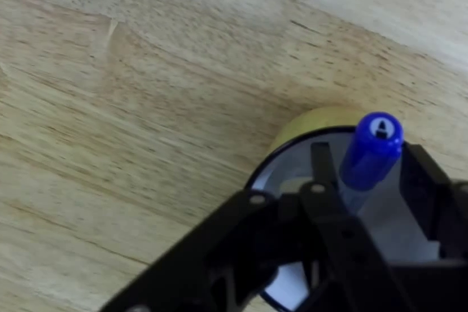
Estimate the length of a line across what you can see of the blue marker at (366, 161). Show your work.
Physical span ≈ 1.7 cm
Endpoints: (346, 153), (389, 171)
Span in the image = √((389 − 346)² + (171 − 153)²) = 47 px
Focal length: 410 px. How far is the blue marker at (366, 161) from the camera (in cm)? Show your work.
Distance = focal length × physical span / span in the image = 410 × 1.7 / 47 = 14.8 cm
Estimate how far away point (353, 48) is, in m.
0.25
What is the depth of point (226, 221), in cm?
10.9
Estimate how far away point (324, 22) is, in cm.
24.4
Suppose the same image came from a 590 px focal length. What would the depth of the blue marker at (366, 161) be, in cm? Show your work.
Distance = focal length × physical span / span in the image = 590 × 1.7 / 47 = 21.3 cm
